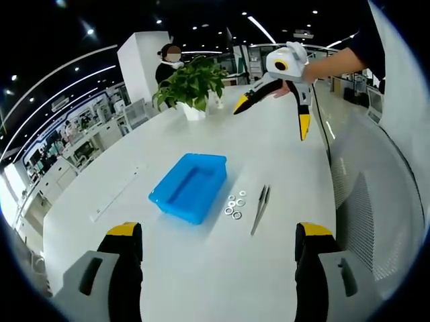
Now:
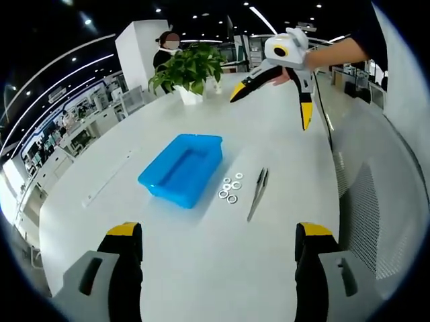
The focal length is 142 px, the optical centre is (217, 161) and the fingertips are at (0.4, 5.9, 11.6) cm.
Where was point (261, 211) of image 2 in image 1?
[263, 225]
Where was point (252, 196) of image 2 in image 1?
[255, 212]
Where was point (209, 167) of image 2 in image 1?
[214, 185]
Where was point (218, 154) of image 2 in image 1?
[223, 173]
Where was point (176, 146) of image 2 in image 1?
[183, 165]
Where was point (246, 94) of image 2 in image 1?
[249, 106]
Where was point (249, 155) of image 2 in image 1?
[251, 171]
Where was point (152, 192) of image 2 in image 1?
[162, 209]
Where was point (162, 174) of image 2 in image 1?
[171, 191]
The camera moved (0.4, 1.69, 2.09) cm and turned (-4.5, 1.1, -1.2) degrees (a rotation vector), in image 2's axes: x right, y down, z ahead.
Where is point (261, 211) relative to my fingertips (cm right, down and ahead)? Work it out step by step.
Same point in image 1: (263, 225)
Lens distortion: too large to triangulate
Estimated depth ≈ 21.5 cm
Right of the camera ≈ 7.1 cm
Down from the camera ≈ 8.2 cm
Offset = (right, down, depth) − fingertips = (7.1, 8.2, 21.5) − (0.4, 5.9, 11.6) = (6.7, 2.3, 9.9) cm
Between the fingers? no
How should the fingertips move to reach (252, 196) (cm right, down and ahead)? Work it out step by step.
Same point in image 1: (255, 212)
Lens distortion: small
With the camera's turn undone = (255, 212) rotated by (4.5, -1.1, 1.2) degrees = (250, 200)
Parallax in y = 200 − 196 = 4 px, too small to triangulate
Estimated depth ≈ 24.1 cm
Right of the camera ≈ 6.3 cm
Down from the camera ≈ 6.1 cm
Offset = (right, down, depth) − fingertips = (6.3, 6.1, 24.1) − (0.4, 5.9, 11.6) = (5.9, 0.2, 12.5) cm
Between the fingers? no
